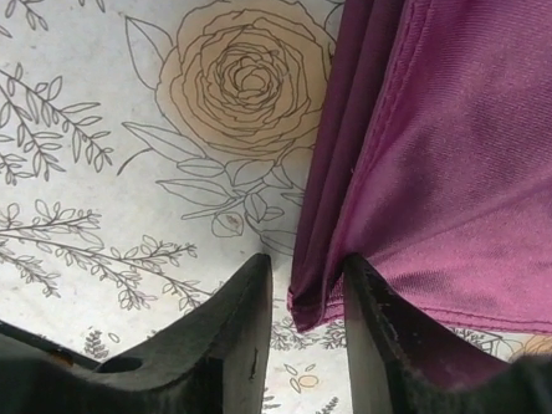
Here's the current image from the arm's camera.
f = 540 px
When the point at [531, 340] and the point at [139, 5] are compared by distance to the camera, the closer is the point at [139, 5].
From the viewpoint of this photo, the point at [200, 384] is 6 cm away.
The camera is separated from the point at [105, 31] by 11 cm.
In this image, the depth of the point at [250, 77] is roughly 11 cm.
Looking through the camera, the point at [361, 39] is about 10 cm away.
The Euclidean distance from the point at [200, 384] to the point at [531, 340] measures 15 cm.
